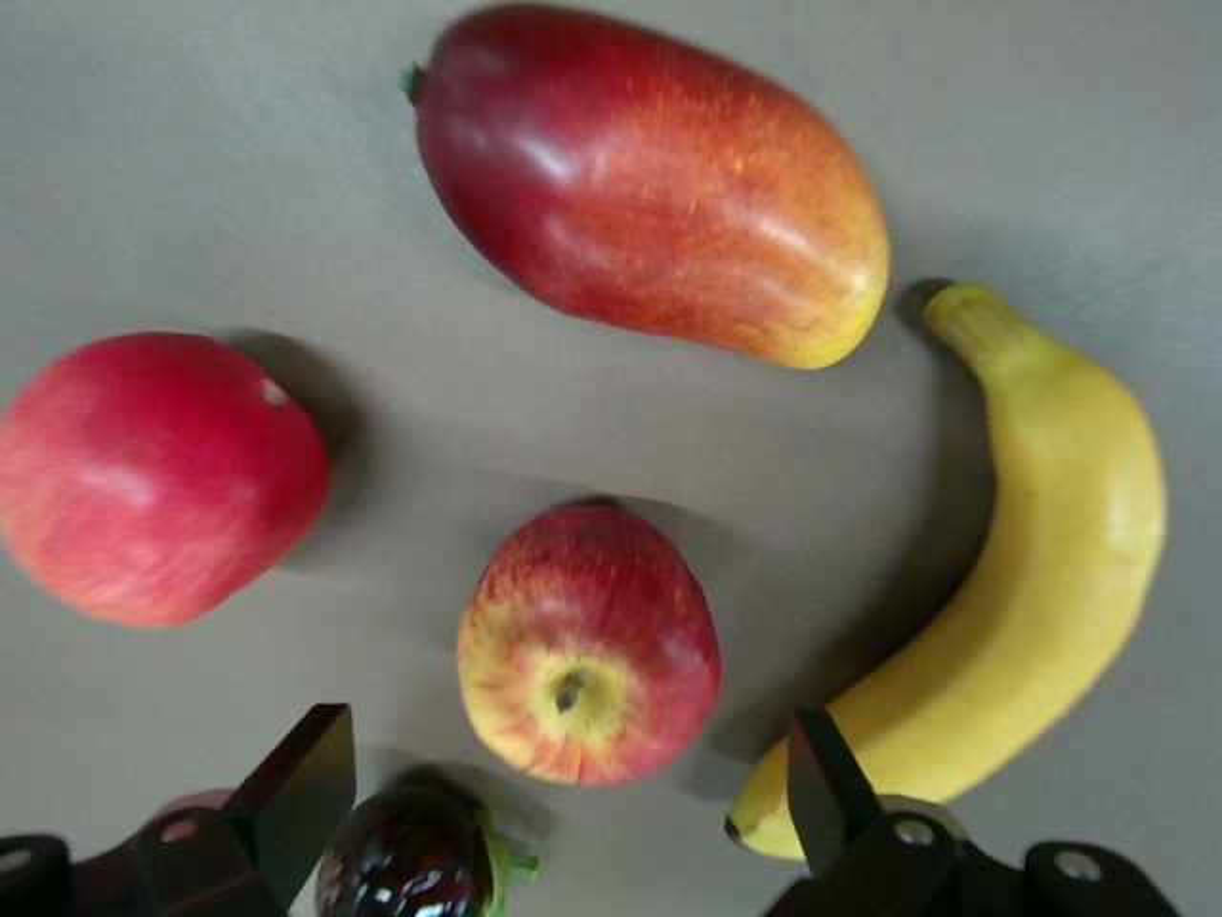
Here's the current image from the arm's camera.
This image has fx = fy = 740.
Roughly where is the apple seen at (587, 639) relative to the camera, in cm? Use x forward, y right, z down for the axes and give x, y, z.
18.2, -0.7, 4.2

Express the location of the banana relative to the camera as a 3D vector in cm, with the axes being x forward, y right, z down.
20.2, 11.8, 4.0

